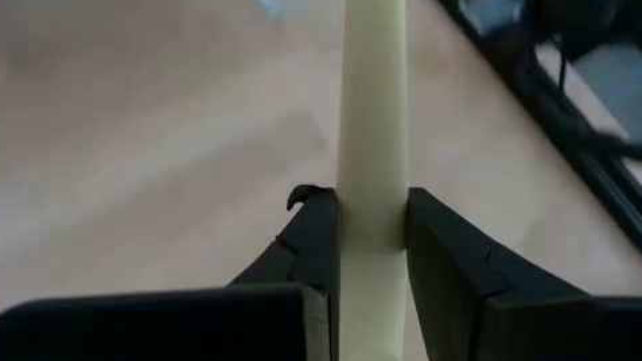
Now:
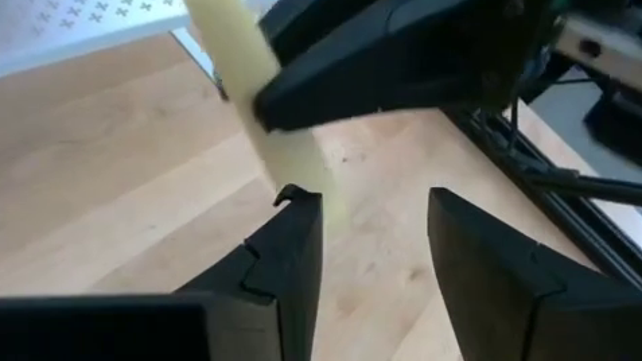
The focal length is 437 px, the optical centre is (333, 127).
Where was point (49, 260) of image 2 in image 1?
[102, 156]
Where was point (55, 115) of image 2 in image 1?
[109, 18]
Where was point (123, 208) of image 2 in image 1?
[172, 115]
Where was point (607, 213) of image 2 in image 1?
out of view
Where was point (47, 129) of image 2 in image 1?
[102, 31]
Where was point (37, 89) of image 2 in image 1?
out of view
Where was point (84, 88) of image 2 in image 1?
out of view
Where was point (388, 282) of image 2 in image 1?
hidden
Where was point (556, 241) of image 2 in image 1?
[587, 204]
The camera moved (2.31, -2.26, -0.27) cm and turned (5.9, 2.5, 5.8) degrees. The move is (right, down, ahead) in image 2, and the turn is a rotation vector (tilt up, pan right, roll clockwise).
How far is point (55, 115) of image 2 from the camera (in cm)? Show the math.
Same point in image 1: (109, 18)
Lens distortion: small
Without the rotation = (109, 18) rotated by (-5.9, -2.5, -5.8) degrees = (81, 87)
Disparity in y = 87 - 115 = -28 px
Pixels from centre = 87 - 127 = -40 px
Depth = (focal length * move down - pixels from centre * move ahead) / disparity = (437 * (-2.26) - (-40) * (-0.27)) / (-28) = (-987.62 - 10.8) / (-28) = -998.42 / (-28) = 35.7 cm
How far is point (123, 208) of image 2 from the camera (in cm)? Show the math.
Same point in image 1: (172, 115)
Lens distortion: small
Without the rotation = (172, 115) rotated by (-5.9, -2.5, -5.8) degrees = (151, 178)
Disparity in y = 178 - 208 = -30 px
Pixels from centre = 178 - 127 = 51 px
Depth = (focal length * move down - pixels from centre * move ahead) / disparity = (437 * (-2.26) - 51 * (-0.27)) / (-30) = (-987.62 - (-13.77)) / (-30) = -973.85 / (-30) = 32.5 cm
